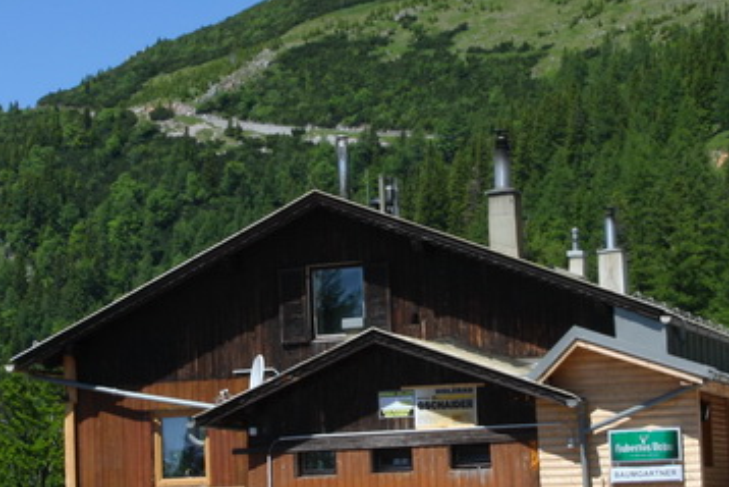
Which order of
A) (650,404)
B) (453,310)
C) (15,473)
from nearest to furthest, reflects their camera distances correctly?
1. (650,404)
2. (453,310)
3. (15,473)

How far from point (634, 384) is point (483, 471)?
273 cm

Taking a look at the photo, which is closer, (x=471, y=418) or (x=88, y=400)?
(x=471, y=418)

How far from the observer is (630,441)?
79.9ft

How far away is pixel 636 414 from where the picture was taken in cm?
2445

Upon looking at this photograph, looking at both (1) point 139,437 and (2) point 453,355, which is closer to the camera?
(2) point 453,355

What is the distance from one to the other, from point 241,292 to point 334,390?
5.03 meters

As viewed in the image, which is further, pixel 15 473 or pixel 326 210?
pixel 15 473

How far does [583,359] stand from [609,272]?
389 inches

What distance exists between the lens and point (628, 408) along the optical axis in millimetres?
24583

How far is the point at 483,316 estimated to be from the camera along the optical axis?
2897cm

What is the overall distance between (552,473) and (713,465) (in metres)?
5.52

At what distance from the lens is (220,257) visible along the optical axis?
97.7 feet

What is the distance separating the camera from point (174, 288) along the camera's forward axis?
30218 mm

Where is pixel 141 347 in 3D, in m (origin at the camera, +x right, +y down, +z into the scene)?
(-4.18, 1.95, 30.45)

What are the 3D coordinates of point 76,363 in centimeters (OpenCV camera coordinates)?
(-543, 227, 3071)

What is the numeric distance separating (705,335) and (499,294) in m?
4.07

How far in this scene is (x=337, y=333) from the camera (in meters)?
29.7

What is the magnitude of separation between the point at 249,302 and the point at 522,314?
5.17 metres

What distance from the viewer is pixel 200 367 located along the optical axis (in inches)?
1184

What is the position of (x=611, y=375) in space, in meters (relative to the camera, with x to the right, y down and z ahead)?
(3.83, 2.05, 24.72)

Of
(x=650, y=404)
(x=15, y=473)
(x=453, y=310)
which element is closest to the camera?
(x=650, y=404)

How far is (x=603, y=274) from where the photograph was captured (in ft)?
113
